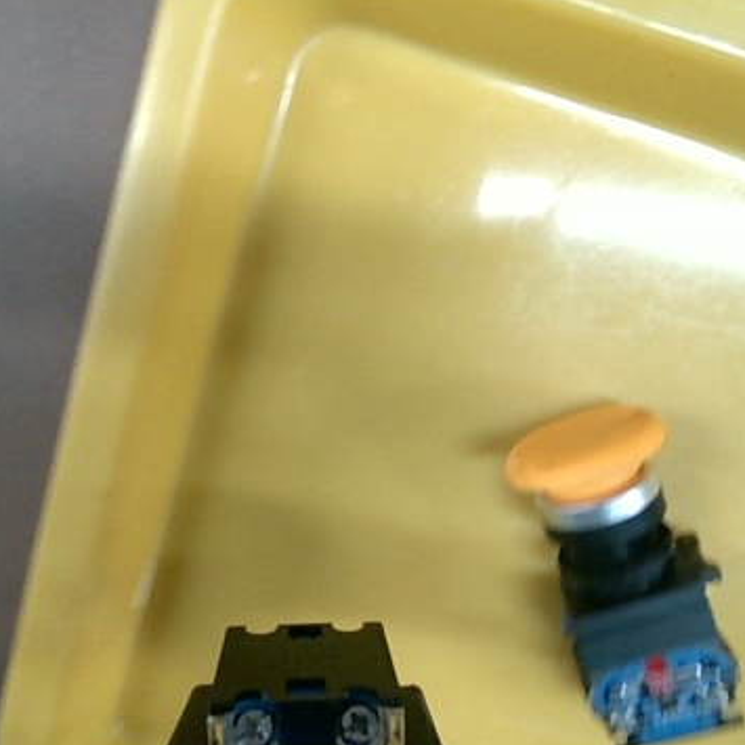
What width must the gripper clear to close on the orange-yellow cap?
0.039 meters
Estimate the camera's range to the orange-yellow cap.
0.184 meters
